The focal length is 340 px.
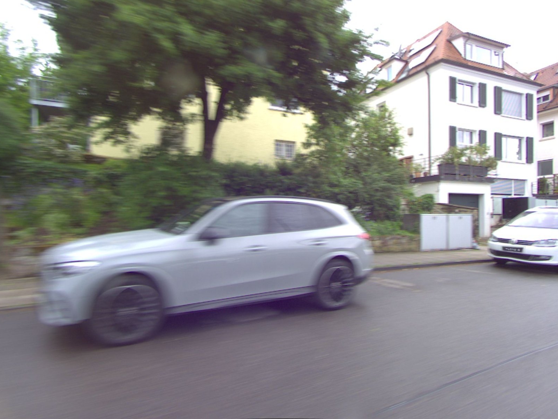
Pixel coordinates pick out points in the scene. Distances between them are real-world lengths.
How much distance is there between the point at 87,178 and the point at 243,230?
628cm

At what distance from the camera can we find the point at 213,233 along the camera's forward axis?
4309 mm

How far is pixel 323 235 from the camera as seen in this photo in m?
5.01

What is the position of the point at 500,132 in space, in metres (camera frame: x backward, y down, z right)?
(-22.90, -5.01, 14.96)

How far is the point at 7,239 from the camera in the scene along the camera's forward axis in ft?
23.3

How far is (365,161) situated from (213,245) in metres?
11.9

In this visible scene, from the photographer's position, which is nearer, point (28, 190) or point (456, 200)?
point (28, 190)

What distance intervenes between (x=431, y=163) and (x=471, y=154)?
342 centimetres

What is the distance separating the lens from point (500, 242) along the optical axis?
912 centimetres

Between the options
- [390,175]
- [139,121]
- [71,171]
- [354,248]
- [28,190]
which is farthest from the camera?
[139,121]

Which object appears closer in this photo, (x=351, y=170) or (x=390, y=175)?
(x=390, y=175)

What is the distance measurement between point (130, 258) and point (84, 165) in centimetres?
748

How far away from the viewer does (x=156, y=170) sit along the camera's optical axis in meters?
7.75

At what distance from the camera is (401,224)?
12.5 metres

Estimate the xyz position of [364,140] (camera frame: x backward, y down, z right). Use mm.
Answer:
(-15786, -3053, 3954)

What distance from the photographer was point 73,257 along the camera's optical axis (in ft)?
12.0

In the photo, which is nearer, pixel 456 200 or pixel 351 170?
pixel 351 170

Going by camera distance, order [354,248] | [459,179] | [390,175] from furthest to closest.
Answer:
1. [459,179]
2. [390,175]
3. [354,248]

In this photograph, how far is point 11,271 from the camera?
21.6 feet

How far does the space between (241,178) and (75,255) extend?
8.20 meters

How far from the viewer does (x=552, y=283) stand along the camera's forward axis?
22.2ft

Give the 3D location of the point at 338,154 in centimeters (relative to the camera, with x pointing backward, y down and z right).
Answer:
(-1299, -199, 227)

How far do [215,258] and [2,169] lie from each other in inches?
313
